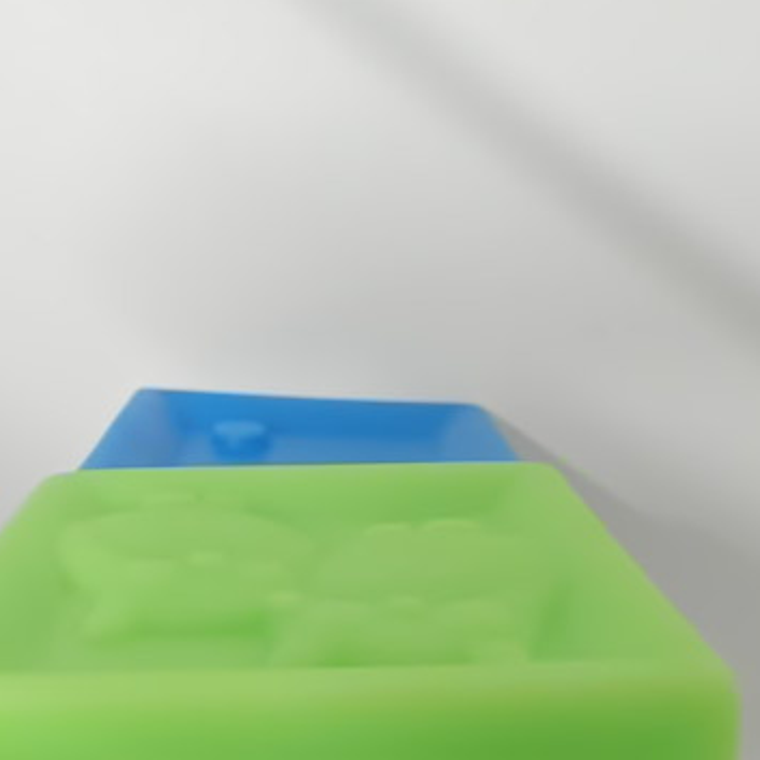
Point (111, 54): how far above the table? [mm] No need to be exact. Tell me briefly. Relative to the table, the height of point (111, 54) is 0 mm.
